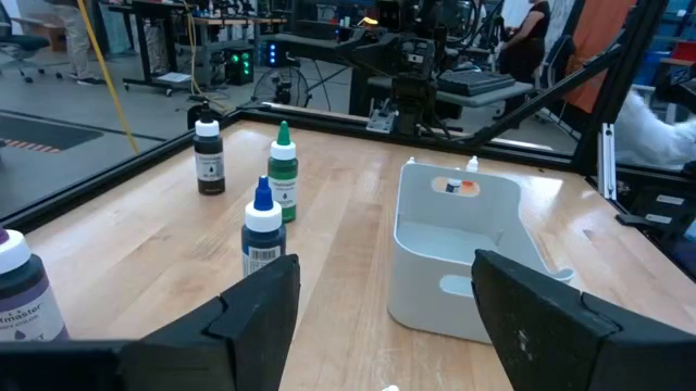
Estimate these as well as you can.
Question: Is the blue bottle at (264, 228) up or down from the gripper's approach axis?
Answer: down

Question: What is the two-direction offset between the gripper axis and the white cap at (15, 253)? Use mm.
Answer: left by 206, down by 44

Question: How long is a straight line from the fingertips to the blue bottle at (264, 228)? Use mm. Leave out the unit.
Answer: 172

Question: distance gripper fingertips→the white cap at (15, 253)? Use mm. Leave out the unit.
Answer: 226

